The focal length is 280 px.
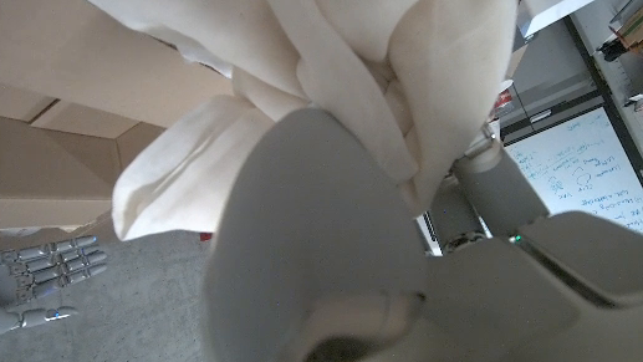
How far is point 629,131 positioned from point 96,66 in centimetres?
234.7

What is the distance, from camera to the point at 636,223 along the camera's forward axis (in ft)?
4.746

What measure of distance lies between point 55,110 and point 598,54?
248.2 centimetres

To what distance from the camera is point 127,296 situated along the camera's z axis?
0.996 meters

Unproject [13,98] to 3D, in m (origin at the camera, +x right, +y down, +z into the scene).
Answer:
(-0.341, -0.083, 0.334)

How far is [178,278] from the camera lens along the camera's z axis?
116.5 cm

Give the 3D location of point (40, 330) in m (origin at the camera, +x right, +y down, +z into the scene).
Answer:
(-0.760, 0.374, 0.798)

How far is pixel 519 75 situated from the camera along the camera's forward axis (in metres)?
1.868

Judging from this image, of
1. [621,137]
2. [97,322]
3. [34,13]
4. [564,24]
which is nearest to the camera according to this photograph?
[34,13]

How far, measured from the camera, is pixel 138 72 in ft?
0.689

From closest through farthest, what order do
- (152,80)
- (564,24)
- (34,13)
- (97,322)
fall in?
1. (34,13)
2. (152,80)
3. (97,322)
4. (564,24)

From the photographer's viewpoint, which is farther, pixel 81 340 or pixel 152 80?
pixel 81 340

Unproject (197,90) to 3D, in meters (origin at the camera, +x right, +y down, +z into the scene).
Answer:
(-0.110, -0.074, 0.257)

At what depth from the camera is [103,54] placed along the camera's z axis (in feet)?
0.603

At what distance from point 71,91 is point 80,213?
30.4 centimetres

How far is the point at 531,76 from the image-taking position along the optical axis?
1.832 meters

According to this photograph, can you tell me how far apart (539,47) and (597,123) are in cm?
61.3

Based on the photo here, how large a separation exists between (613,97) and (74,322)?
2721 millimetres

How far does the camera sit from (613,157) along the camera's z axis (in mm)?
1502

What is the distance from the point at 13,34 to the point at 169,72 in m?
0.079

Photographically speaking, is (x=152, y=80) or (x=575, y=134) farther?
(x=575, y=134)

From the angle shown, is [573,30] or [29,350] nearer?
[29,350]

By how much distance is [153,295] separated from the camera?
1.064 m
